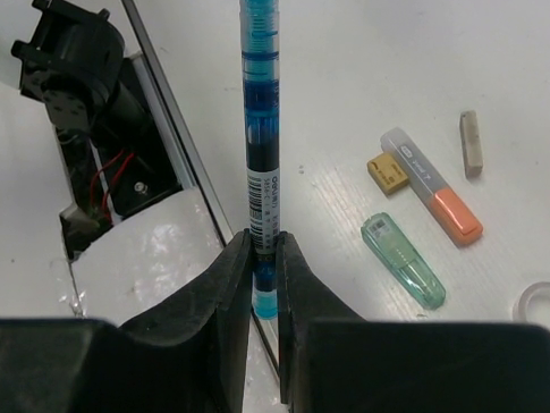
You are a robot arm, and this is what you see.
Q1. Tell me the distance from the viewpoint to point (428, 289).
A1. 338 millimetres

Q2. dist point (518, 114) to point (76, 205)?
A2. 437 millimetres

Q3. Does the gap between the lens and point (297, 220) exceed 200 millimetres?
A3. yes

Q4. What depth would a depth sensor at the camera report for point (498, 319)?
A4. 327 millimetres

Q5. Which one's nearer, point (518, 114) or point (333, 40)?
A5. point (518, 114)

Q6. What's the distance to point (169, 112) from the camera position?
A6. 486 millimetres

